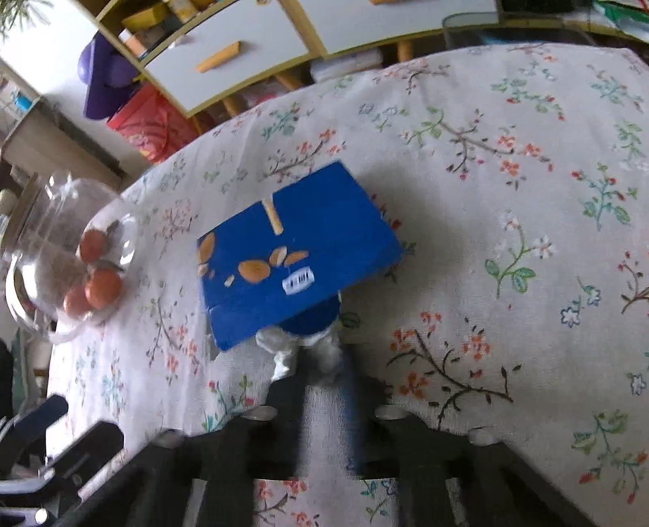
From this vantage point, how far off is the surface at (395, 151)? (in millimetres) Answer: 126 mm
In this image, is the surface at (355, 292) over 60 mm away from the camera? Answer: Yes
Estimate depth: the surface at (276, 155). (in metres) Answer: 0.154 m
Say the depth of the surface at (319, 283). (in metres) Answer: 0.102 m
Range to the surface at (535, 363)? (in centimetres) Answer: 7.9 cm
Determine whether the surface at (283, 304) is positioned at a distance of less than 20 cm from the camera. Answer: Yes
